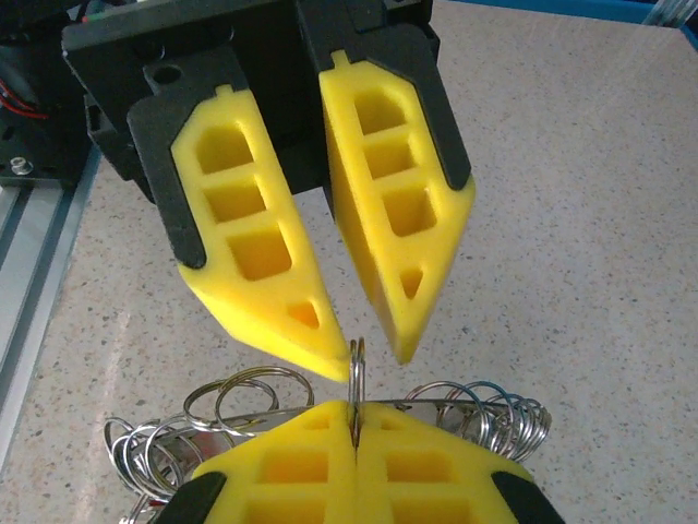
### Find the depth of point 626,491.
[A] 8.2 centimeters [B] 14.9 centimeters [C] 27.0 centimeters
[C] 27.0 centimeters

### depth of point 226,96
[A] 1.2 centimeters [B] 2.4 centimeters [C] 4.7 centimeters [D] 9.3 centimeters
[D] 9.3 centimeters

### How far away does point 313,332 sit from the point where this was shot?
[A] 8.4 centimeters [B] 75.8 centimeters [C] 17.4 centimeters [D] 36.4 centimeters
[A] 8.4 centimeters

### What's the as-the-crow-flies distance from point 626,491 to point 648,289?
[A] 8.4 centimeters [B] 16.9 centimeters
[B] 16.9 centimeters

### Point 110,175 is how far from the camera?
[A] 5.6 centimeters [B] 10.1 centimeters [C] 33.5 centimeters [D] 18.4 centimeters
[C] 33.5 centimeters

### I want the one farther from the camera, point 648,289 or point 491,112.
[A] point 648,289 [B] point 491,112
[B] point 491,112

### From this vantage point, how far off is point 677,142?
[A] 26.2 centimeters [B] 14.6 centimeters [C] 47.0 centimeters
[C] 47.0 centimeters

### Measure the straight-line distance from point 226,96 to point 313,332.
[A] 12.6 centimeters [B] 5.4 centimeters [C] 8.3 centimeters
[B] 5.4 centimeters

